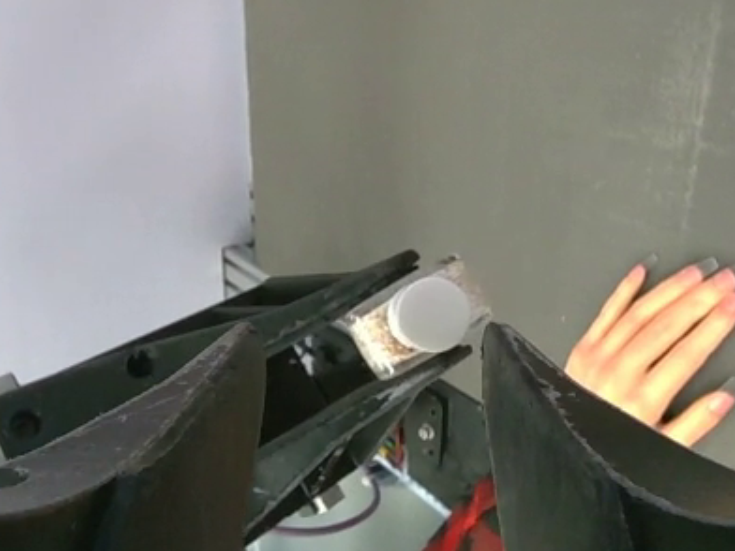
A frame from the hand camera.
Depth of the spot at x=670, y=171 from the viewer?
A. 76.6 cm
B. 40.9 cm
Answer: B
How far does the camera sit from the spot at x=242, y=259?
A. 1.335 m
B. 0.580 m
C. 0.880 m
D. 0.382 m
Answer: C
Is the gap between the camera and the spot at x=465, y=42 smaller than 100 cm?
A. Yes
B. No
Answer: A
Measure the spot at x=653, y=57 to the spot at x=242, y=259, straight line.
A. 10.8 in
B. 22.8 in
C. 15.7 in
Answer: B
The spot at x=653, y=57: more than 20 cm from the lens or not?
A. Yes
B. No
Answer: A
